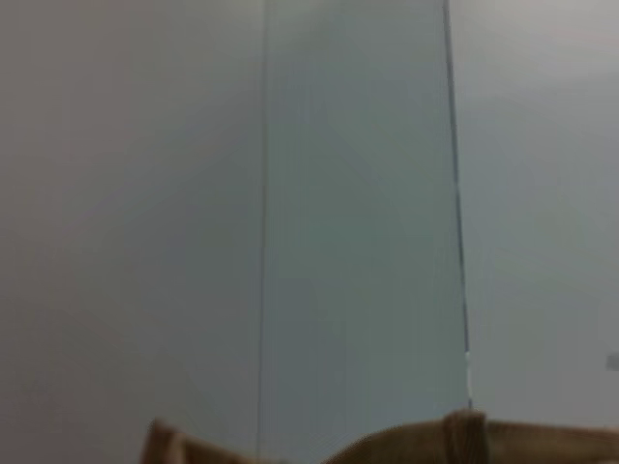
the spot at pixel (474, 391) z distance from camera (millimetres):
844
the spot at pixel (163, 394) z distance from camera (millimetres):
484
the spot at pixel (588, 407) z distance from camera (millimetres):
749
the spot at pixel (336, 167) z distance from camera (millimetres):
708
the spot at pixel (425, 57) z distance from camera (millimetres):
918
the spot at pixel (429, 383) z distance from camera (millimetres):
781
